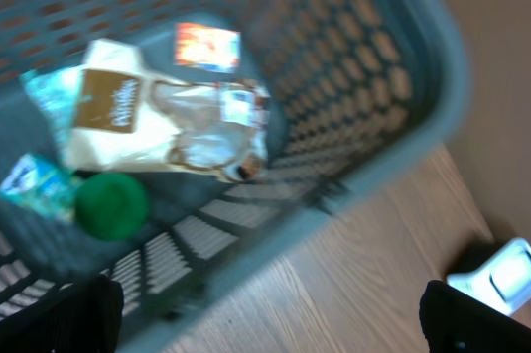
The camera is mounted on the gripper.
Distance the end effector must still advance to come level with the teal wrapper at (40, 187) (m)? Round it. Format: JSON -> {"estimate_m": 0.22}
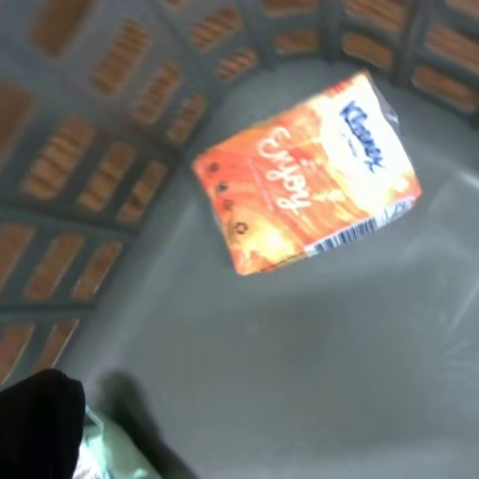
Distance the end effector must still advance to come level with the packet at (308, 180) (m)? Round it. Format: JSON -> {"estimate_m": 0.08}
